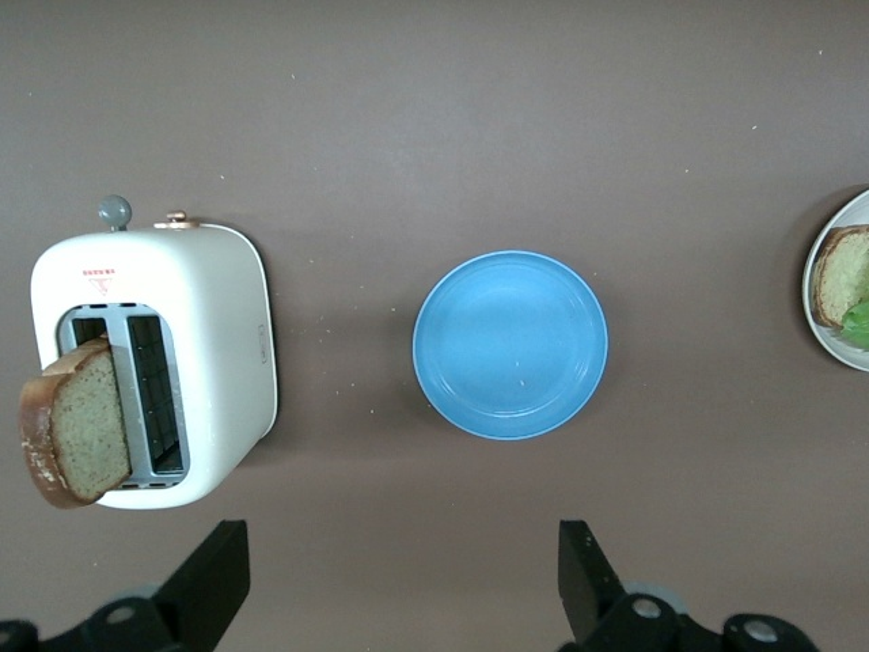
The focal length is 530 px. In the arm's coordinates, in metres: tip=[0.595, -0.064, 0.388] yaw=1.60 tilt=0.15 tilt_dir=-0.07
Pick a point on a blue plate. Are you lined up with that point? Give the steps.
Blue plate: at (511, 326)
Spot straight below the gripper: (433, 304)
Gap right in the picture ≈ 0.079 m
Gap up in the picture ≈ -0.027 m
Picture right, in the arm's axes = (cos(yaw), sin(yaw)) = (cos(1.60), sin(1.60)) = (-0.029, 1.000)
Picture up, in the arm's axes = (-sin(yaw), cos(yaw)) = (-1.000, -0.029)
Move = gap right × picture right + gap up × picture up = 0.079 × (-0.029, 1.000) + (-0.027) × (-1.000, -0.029) = (0.025, 0.080) m
Target = tip + move = (0.595, -0.064) + (0.025, 0.080) = (0.620, 0.016) m
Length of the move = √(0.025² + 0.080²) = 0.084 m
Lined up (within 0.02 m)? 0.084 ≥ 0.02, so no
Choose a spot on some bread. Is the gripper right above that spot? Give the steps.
Bread: at (71, 420)
Spot straight below the gripper: (433, 304)
Gap right in the picture ≈ -0.245 m
Gap up in the picture ≈ -0.039 m
Picture right, in the arm's axes = (cos(yaw), sin(yaw)) = (cos(1.60), sin(1.60)) = (-0.029, 1.000)
Picture up, in the arm's axes = (-sin(yaw), cos(yaw)) = (-1.000, -0.029)
Move = gap right × picture right + gap up × picture up = -0.245 × (-0.029, 1.000) + (-0.039) × (-1.000, -0.029) = (0.046, -0.244) m
Target = tip + move = (0.595, -0.064) + (0.046, -0.244) = (0.641, -0.308) m
Length of the move = √(0.046² + (-0.244)²) = 0.248 m
Lined up (within 0.02 m)? 0.248 ≥ 0.02, so no
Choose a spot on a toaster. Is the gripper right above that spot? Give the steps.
Toaster: at (173, 291)
Spot straight below the gripper: (433, 304)
Gap right in the picture ≈ -0.190 m
Gap up in the picture ≈ 0.040 m
Picture right, in the arm's axes = (cos(yaw), sin(yaw)) = (cos(1.60), sin(1.60)) = (-0.029, 1.000)
Picture up, in the arm's axes = (-sin(yaw), cos(yaw)) = (-1.000, -0.029)
Move = gap right × picture right + gap up × picture up = -0.190 × (-0.029, 1.000) + 0.040 × (-1.000, -0.029) = (-0.034, -0.191) m
Target = tip + move = (0.595, -0.064) + (-0.034, -0.191) = (0.561, -0.255) m
Length of the move = √((-0.034)² + (-0.191)²) = 0.194 m
Lined up (within 0.02 m)? 0.194 ≥ 0.02, so no
